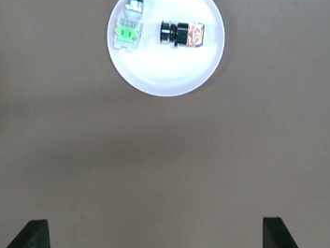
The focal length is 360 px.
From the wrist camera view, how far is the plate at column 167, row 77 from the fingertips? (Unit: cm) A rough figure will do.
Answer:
44 cm
